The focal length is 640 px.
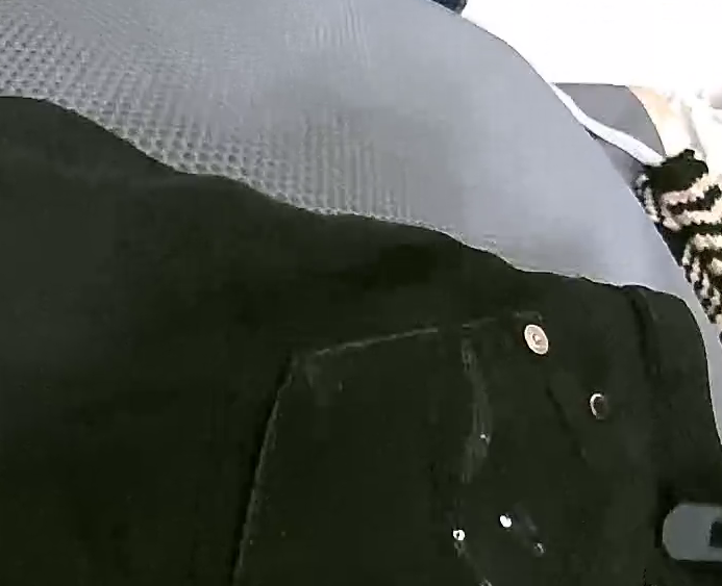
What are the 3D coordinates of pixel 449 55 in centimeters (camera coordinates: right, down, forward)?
(7.5, -18.6, 47.7)

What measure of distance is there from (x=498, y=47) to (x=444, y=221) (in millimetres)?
402

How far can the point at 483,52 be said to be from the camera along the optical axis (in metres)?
0.555

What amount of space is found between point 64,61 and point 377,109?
16.7cm

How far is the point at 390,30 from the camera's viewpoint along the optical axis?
0.432m

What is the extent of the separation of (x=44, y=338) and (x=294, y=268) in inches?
2.39

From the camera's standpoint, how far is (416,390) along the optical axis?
150 mm

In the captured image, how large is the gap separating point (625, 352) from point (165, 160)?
0.169 m

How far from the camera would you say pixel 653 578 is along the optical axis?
171 mm

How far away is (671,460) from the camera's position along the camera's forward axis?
203mm

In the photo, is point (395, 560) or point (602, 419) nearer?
point (395, 560)

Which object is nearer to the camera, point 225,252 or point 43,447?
point 43,447

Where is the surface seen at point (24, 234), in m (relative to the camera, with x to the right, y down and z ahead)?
(-0.068, -0.015, 0.120)

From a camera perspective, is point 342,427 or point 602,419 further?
point 602,419

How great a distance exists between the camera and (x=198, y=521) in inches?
4.17

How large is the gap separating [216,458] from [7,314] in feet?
0.162

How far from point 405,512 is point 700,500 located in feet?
0.445

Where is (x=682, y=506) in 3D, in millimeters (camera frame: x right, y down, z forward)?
(110, 63, 187)

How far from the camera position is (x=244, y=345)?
0.132 meters

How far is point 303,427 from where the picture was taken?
0.128 meters

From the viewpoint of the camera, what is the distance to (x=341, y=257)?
160 millimetres

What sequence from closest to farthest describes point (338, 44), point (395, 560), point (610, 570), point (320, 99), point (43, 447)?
1. point (43, 447)
2. point (395, 560)
3. point (610, 570)
4. point (320, 99)
5. point (338, 44)

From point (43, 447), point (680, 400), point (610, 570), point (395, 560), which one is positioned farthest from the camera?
point (680, 400)
